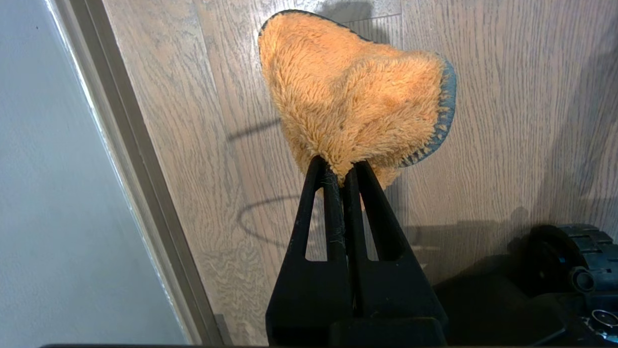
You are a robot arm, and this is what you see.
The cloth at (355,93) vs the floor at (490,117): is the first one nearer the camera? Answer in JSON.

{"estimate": true}

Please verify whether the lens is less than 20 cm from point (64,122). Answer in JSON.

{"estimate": false}

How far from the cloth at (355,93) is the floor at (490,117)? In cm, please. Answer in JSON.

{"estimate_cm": 40.2}

